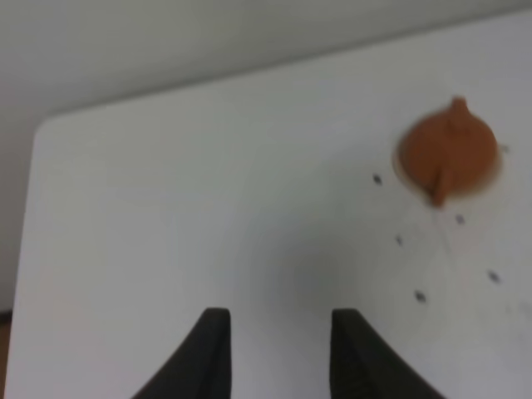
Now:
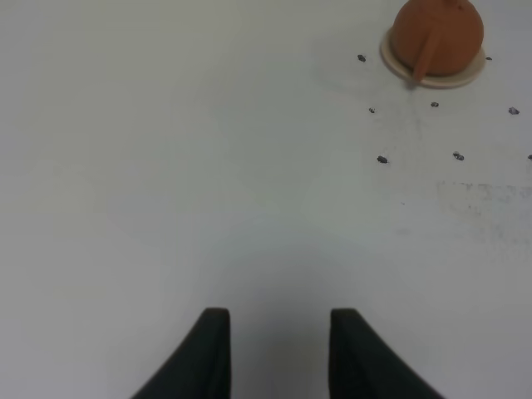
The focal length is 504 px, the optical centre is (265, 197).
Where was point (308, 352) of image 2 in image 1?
out of view
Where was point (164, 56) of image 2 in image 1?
[192, 219]
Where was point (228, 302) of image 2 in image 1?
out of view
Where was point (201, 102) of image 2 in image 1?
[237, 266]
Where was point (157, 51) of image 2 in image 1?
[184, 213]
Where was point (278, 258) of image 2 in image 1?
out of view
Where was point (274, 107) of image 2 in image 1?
[305, 256]
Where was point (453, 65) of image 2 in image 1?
[470, 178]
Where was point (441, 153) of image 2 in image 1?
[477, 279]
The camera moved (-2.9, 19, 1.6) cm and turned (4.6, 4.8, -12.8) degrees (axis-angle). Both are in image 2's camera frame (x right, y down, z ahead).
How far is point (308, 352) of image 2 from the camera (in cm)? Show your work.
In image 1: out of view, so can't triangulate
Estimated depth ≈ 35.1 cm
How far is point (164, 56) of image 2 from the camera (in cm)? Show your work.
In image 1: (192, 219)
Lens distortion: small
With the camera's turn undone = (192, 219) rotated by (-4.6, -4.8, 12.8) degrees = (140, 238)
Shift in y = 238 - 56 = 182 px
Pixels from centre = 238 - 197 = 41 px
Depth = (focal length · move down - pixels from centre · move ahead) / shift = (504 · 19 - 41 · 1.6) / 182 = (9576 - 65.6) / 182 = 9510.4 / 182 = 52.3 cm
